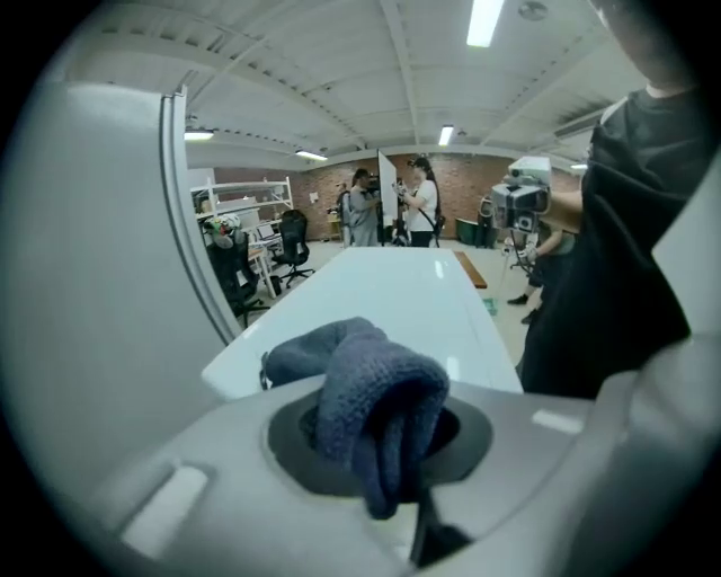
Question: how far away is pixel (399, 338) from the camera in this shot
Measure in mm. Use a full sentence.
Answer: From the viewpoint of this photo, pixel (399, 338) is 167mm away.

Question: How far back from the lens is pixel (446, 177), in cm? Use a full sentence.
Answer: The distance from the camera to pixel (446, 177) is 374.7cm.

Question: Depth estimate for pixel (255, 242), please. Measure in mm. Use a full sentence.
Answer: From the viewpoint of this photo, pixel (255, 242) is 2566mm away.

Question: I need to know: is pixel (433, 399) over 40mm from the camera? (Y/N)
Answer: Y

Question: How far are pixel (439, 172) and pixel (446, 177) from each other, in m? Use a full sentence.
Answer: A straight line from pixel (439, 172) to pixel (446, 177) would be 0.214m long.

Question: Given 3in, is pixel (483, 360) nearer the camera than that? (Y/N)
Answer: N

